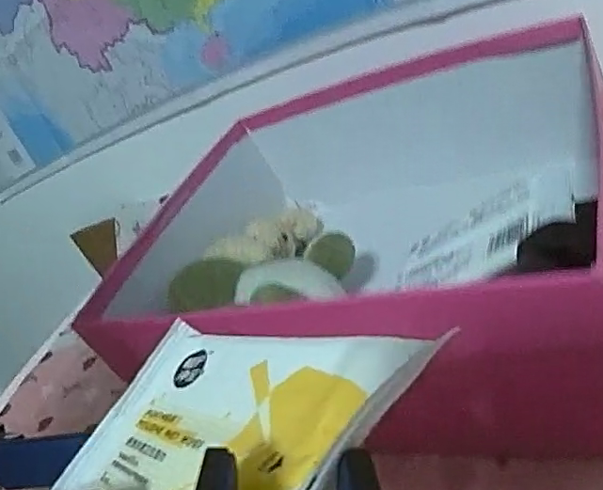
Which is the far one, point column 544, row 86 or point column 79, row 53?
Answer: point column 79, row 53
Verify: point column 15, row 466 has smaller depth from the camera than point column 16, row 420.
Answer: Yes
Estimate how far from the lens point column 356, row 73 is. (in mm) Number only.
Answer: 452
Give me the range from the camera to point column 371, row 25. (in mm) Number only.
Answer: 418
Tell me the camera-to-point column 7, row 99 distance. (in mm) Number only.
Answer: 646
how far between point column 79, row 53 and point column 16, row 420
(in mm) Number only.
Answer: 375
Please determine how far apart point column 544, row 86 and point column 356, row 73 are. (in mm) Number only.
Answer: 154
